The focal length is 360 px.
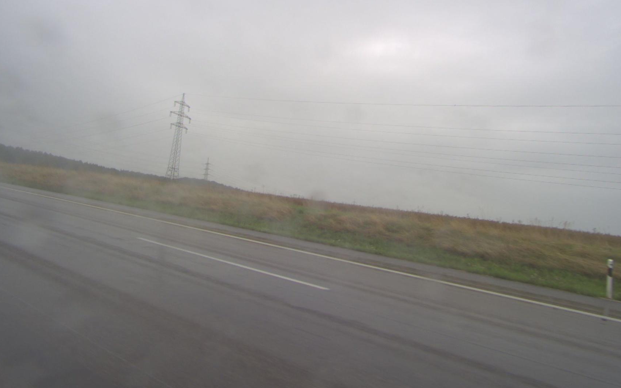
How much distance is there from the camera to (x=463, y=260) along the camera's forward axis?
14724 millimetres

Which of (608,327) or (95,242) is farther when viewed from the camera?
(95,242)

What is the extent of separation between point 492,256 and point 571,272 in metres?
2.70

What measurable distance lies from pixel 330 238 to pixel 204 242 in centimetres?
837

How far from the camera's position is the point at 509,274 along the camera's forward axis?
466 inches

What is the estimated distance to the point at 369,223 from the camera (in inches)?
750

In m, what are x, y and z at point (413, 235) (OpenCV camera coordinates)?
(4.89, 1.91, 17.02)

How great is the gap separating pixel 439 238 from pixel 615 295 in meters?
6.75

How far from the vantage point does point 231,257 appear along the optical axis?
8526 mm

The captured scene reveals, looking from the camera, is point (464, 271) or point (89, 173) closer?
point (464, 271)

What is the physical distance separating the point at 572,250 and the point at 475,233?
370 centimetres

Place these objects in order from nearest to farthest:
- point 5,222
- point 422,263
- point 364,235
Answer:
point 422,263 < point 364,235 < point 5,222

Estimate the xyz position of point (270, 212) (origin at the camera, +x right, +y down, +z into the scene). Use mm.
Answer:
(-2408, 1060, 21770)

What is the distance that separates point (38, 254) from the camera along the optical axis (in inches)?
255

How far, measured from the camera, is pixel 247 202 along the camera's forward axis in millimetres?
24438

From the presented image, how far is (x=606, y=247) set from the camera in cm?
1489

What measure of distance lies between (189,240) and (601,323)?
33.1 feet

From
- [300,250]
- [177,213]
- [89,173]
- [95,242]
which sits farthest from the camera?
[89,173]

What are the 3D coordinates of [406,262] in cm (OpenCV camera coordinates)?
(343, 235, 1273)

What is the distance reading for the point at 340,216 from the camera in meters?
20.2

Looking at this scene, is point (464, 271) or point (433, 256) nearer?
point (464, 271)

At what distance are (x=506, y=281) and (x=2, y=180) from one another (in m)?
30.2

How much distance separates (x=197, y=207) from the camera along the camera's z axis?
2440 centimetres
